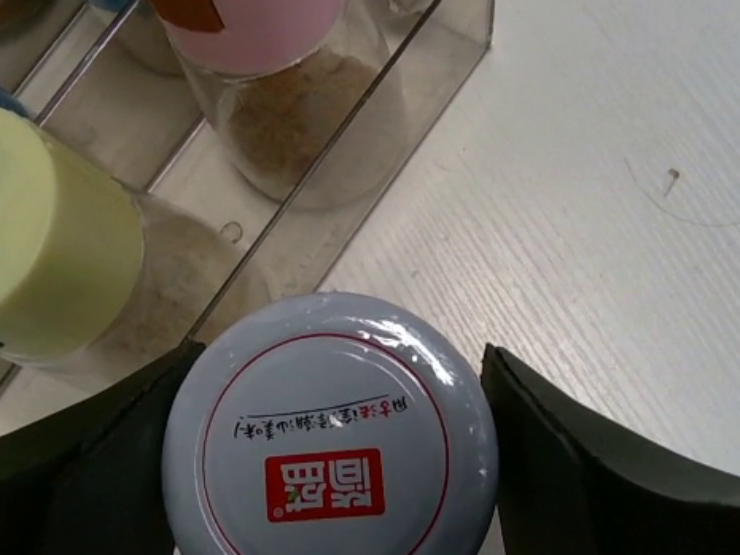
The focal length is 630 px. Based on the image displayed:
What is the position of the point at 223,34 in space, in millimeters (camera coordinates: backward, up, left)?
(-136, 53, 32)

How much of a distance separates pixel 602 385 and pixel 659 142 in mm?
85

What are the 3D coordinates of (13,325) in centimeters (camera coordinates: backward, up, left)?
(-11.5, -0.9, 6.6)

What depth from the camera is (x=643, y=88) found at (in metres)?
0.216

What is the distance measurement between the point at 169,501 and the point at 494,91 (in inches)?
6.96

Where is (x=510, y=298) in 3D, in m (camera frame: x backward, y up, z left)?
(-0.205, -0.007, -0.046)

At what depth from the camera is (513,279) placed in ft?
0.677

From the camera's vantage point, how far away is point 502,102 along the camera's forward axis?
8.77 inches

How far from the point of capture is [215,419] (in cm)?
10.7

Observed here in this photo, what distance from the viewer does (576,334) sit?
19.9 centimetres

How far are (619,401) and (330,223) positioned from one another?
0.352 ft

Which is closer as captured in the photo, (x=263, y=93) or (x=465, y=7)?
(x=263, y=93)

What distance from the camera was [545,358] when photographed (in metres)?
0.199

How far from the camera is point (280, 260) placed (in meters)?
0.179

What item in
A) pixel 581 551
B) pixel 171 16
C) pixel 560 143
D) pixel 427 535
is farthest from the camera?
pixel 560 143

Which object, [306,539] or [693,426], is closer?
[306,539]

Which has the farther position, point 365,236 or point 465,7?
point 365,236

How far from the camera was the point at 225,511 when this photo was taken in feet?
0.337

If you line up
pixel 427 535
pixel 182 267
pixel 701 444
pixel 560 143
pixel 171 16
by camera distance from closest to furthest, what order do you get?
pixel 427 535 → pixel 171 16 → pixel 182 267 → pixel 701 444 → pixel 560 143

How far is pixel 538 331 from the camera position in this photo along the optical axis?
0.659ft

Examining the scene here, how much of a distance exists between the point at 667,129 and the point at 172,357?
0.177 m

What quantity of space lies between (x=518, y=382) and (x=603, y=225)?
0.108 meters

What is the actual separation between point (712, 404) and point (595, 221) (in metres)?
0.067
